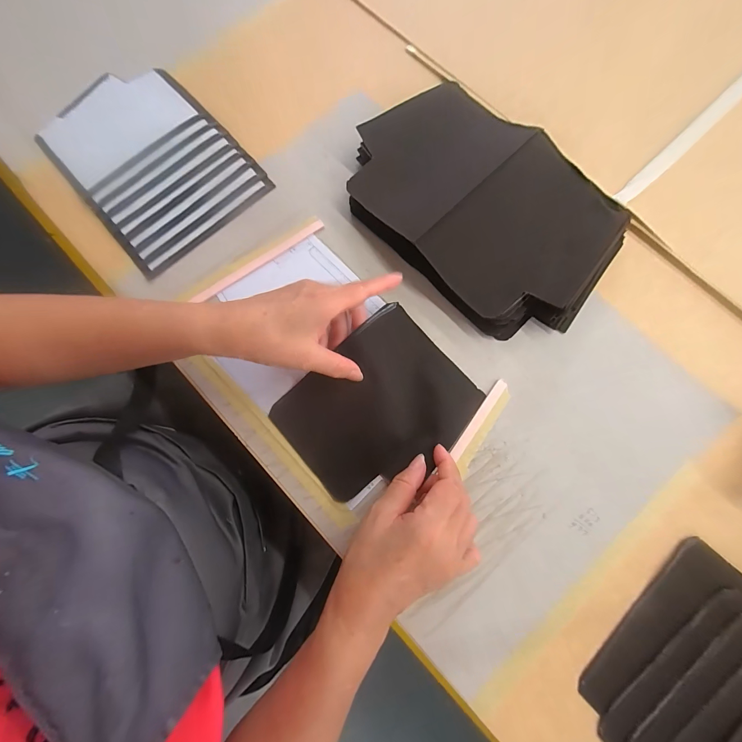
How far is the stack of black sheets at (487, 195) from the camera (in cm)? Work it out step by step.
Opposite edges: (357, 125), (572, 322)
Actual size: about 29.6 cm
Size in pixels = sqrt((572 - 357)^2 + (322 - 125)^2) = 292 px
Focal length: about 330 px
Distance from the camera = focal length * actual size / size in pixels = 330 * 29.6 / 292 = 33.5 cm
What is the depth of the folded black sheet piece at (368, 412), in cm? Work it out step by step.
Opposite edges: (313, 474), (445, 354)
Actual size: about 17.2 cm
Size in pixels = sqrt((445 - 313)^2 + (474 - 354)^2) = 178 px
Distance from the camera = focal length * actual size / size in pixels = 330 * 17.2 / 178 = 31.9 cm
